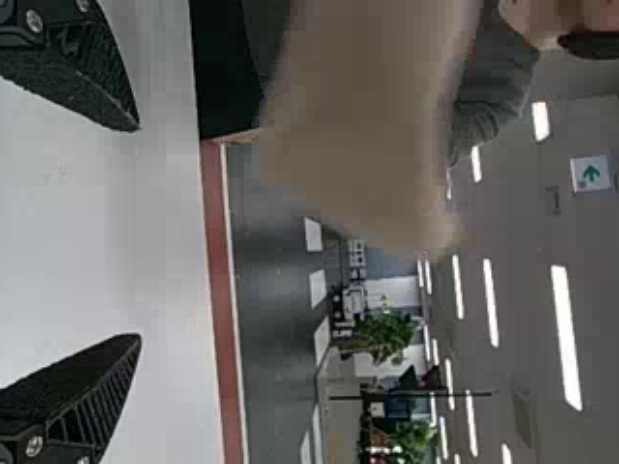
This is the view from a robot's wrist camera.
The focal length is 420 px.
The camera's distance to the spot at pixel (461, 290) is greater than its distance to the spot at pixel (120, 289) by 7.22 meters.
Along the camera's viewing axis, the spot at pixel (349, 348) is 8.35 meters out.
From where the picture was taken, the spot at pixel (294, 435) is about 4.59 meters away.
